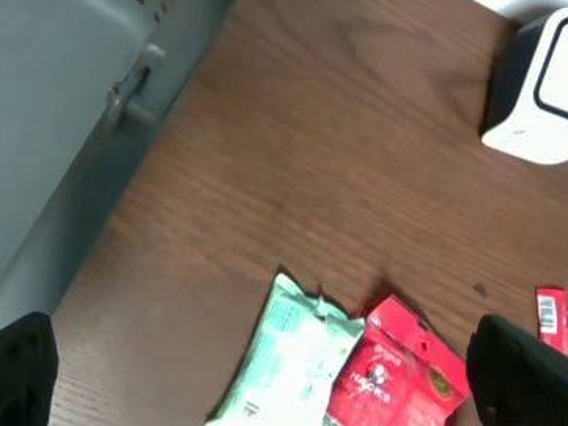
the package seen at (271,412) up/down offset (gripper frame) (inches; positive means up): -10.4
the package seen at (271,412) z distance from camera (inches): 15.0
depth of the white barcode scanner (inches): 17.5
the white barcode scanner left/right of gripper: right
